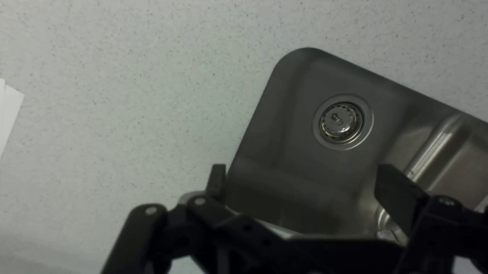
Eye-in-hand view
Question: Looking at the drain at column 341, row 118, how wide is it? [millimetres] Leave out the unit.
Answer: 85

